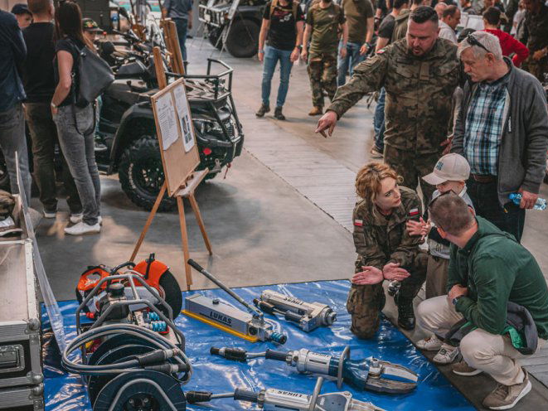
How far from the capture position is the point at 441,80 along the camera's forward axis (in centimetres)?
480

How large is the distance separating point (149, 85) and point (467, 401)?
4317 millimetres

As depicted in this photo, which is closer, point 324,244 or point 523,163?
point 523,163

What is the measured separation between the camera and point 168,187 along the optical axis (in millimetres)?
4872

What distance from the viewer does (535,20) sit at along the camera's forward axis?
9583mm

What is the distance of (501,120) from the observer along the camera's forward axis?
14.0 ft

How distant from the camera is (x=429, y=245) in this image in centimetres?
430

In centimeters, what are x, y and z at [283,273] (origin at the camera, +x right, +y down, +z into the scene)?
(8, 52, 533)

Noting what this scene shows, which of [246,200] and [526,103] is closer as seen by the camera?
[526,103]

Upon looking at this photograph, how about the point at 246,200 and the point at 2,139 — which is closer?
the point at 2,139

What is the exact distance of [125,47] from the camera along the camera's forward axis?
946cm

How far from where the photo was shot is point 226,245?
5789mm

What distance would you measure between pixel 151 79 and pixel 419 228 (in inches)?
138

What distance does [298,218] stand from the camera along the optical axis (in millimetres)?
6488

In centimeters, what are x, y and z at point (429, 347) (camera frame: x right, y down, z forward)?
(96, 88, 425)

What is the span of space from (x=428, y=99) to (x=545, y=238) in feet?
7.20

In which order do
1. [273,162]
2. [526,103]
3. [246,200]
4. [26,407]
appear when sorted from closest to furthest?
[26,407] → [526,103] → [246,200] → [273,162]

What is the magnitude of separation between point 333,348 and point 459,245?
1156mm

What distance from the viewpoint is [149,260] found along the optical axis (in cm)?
423

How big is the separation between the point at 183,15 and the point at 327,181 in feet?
19.8

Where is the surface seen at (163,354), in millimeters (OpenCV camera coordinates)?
(-482, 652, 3060)

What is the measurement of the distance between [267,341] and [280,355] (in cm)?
38

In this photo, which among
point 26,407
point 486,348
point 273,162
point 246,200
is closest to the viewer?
point 26,407
